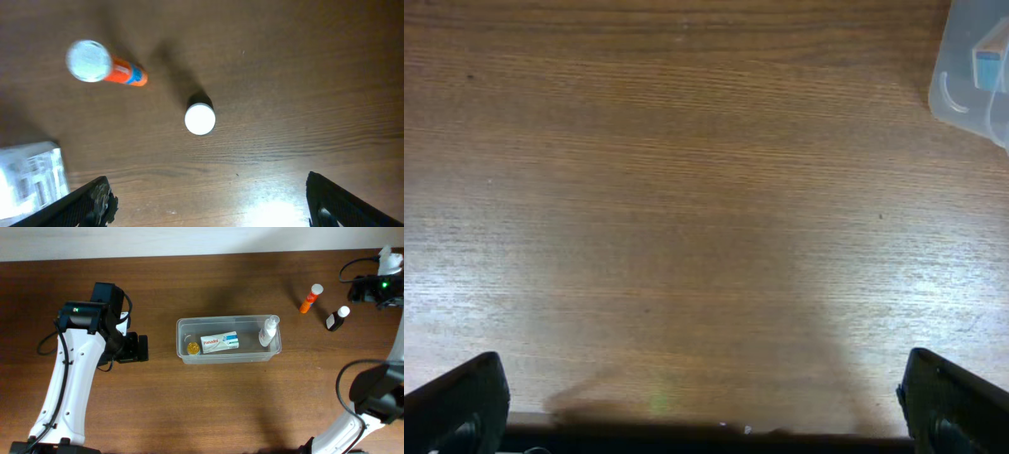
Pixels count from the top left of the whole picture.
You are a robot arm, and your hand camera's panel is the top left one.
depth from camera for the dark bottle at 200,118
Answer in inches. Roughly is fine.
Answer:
8
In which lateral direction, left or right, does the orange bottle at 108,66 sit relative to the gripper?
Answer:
left
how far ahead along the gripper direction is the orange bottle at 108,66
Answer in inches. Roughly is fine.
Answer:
4
